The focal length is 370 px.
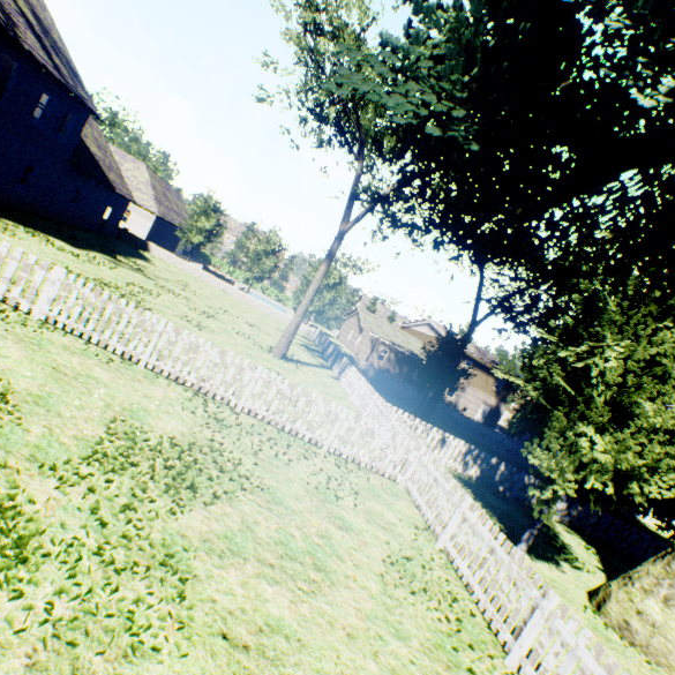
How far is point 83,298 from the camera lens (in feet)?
27.4

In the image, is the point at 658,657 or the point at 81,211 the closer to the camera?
the point at 658,657

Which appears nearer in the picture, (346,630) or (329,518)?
(346,630)

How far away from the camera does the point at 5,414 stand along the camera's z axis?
4.93 m

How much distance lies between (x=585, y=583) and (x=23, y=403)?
14.2m

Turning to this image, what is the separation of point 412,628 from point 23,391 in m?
6.74

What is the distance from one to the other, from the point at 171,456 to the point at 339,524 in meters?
3.22

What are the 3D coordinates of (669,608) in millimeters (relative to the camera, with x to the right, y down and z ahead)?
(7426, 6069, 8253)

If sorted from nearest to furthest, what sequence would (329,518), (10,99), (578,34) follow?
(329,518)
(578,34)
(10,99)

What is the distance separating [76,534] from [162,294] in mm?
16198

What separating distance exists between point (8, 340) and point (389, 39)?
50.7 ft

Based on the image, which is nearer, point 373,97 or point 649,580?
point 649,580

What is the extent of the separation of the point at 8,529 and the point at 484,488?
15.3 m

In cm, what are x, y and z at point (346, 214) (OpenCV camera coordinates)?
(45, -622, 1872)

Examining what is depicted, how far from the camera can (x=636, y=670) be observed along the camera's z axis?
730 centimetres

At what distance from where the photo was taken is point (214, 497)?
5.50 metres

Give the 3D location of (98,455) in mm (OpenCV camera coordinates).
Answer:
(-3347, 1650, 5121)

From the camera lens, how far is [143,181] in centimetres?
4052

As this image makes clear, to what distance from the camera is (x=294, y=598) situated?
4568mm

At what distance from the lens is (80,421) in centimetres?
566

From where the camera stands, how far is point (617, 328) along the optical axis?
876 centimetres

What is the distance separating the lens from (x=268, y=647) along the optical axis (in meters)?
3.77

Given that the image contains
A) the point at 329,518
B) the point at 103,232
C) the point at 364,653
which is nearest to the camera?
the point at 364,653
